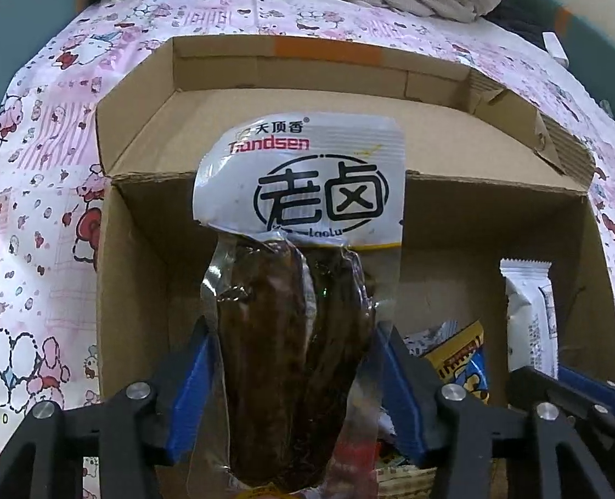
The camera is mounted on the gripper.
Which is farther from the spot the photo was taken from, the spot at pixel (224, 176) or the spot at pixel (151, 39)? Use a full sentence.
Given the spot at pixel (224, 176) and the spot at pixel (151, 39), the farther one from the lens is the spot at pixel (151, 39).

Which sits in front relative to the camera, the spot at pixel (492, 194) or the spot at pixel (304, 414)? Use a full sentence.
Checking the spot at pixel (492, 194) against the spot at pixel (304, 414), the one with less depth is the spot at pixel (304, 414).

delta depth the spot at pixel (123, 69) vs the spot at pixel (264, 417)? [cm] Roughly is fine. Use a full sentence.
From the viewpoint, the spot at pixel (123, 69) is farther than the spot at pixel (264, 417) by approximately 24 centimetres.

Report the depth value at the spot at pixel (179, 489). [cm] Roughly is fine. Use a full sentence.
The spot at pixel (179, 489) has a depth from the camera of 15 centimetres.

Find the real distance, not the image one, between the spot at pixel (492, 194) and the spot at pixel (224, 176). [cm] Roughly is fine. Use a full sentence.
Between the spot at pixel (492, 194) and the spot at pixel (224, 176), the distance is 14 centimetres.

